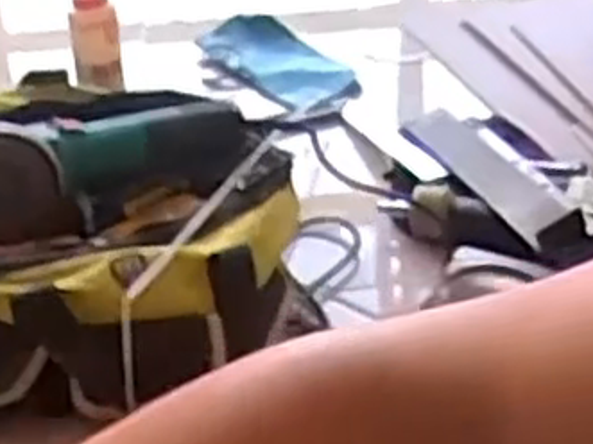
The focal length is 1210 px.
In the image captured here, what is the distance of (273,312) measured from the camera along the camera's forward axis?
3.743 feet

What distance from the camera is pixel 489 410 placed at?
38.1cm

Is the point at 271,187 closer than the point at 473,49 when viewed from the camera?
Yes

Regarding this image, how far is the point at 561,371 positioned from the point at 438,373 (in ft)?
0.129

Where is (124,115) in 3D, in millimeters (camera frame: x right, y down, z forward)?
(-176, -109, 1222)

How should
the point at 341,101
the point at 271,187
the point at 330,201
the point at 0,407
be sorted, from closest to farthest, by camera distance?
the point at 0,407
the point at 271,187
the point at 330,201
the point at 341,101

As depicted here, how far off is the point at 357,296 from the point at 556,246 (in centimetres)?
23.2

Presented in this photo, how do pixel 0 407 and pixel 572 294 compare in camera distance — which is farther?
pixel 0 407

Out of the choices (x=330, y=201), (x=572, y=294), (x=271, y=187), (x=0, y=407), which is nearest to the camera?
(x=572, y=294)

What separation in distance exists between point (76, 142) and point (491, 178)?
1.483 ft

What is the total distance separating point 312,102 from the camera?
5.076 feet

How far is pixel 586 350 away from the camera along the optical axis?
365mm

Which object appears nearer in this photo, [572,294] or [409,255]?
[572,294]

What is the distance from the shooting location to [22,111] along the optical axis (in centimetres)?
120.6

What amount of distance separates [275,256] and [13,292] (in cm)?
25.9

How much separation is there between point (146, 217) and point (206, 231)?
9.6 centimetres

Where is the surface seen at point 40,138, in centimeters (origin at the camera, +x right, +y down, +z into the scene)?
(-24.5, -8.0, 114.3)

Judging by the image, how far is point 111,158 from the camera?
1.188 metres

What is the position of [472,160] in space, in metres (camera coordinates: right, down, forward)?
(0.194, -0.069, 1.344)

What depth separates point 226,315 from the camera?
109.3 centimetres

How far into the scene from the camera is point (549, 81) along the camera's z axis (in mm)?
1570

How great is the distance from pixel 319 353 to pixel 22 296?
2.123 ft

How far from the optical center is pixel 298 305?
118.3 cm
